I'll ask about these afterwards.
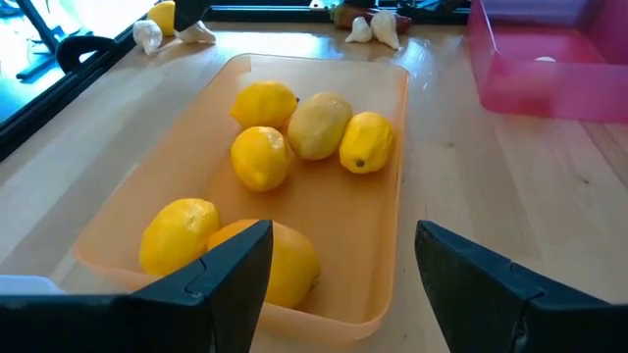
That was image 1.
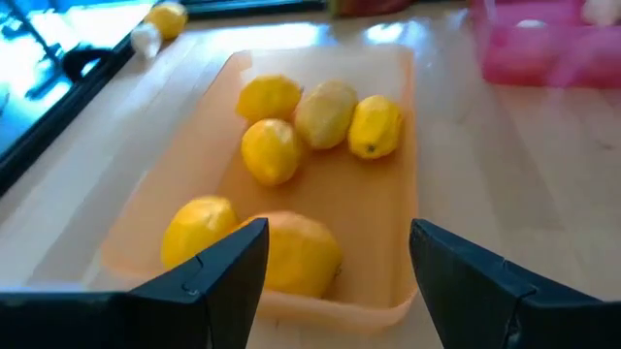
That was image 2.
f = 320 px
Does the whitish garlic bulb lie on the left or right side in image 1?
left
